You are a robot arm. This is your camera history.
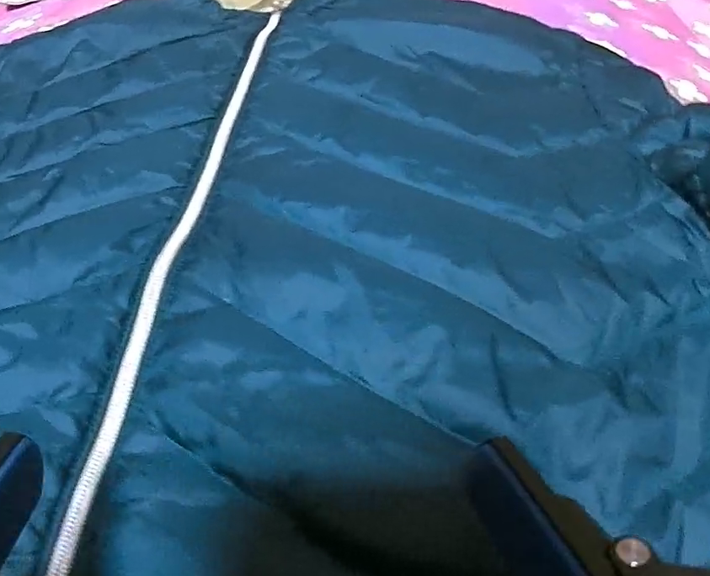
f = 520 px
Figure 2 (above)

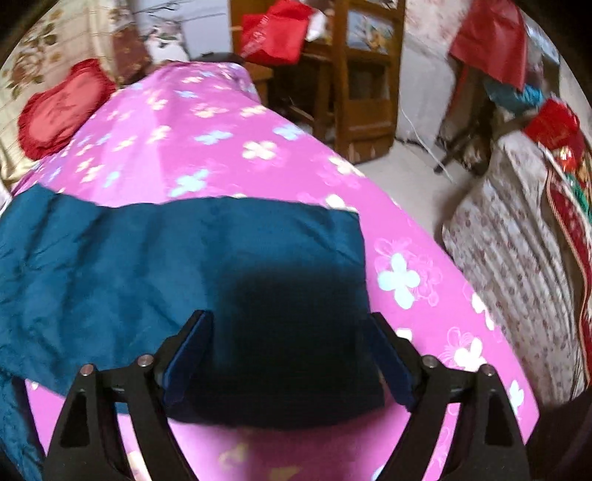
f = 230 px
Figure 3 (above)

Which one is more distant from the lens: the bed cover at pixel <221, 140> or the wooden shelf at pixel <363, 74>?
The wooden shelf
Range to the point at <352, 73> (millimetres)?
680 mm
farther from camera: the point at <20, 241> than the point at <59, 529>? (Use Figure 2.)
Yes
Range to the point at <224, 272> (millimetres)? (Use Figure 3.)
128 mm
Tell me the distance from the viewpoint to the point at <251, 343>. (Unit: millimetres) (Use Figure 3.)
109 mm
